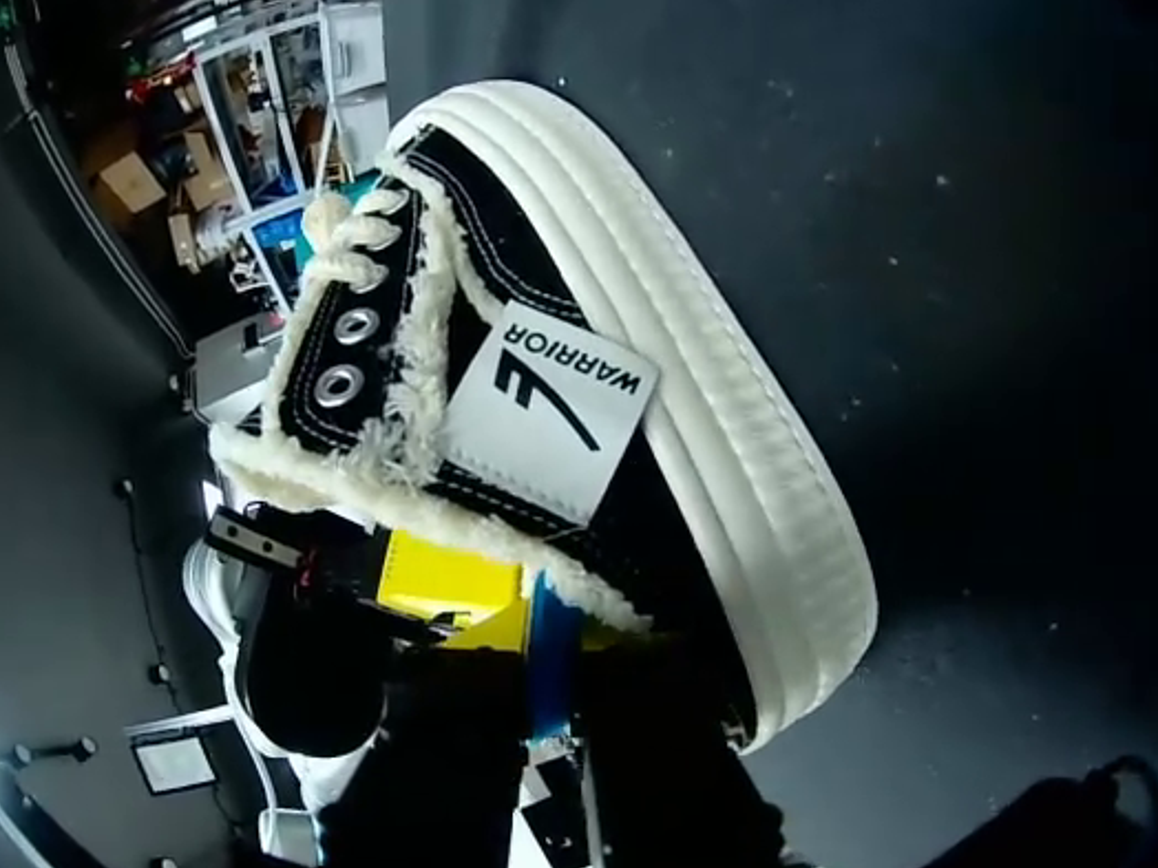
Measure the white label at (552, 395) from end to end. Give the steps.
Actual span ≈ 3.4 cm
Endpoints: (506, 491), (584, 330)
Apparent span = √((584 − 506)² + (491 − 330)²) = 179 px
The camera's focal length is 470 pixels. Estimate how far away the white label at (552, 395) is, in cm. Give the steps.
Distance from the camera = focal length × actual span / apparent span = 470 × 3.4 / 179 = 8.9 cm
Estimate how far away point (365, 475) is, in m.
0.079
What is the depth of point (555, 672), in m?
0.075
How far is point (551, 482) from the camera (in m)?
0.082
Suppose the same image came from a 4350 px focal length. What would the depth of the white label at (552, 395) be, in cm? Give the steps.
Distance from the camera = focal length × actual span / apparent span = 4350 × 3.4 / 179 = 82.6 cm
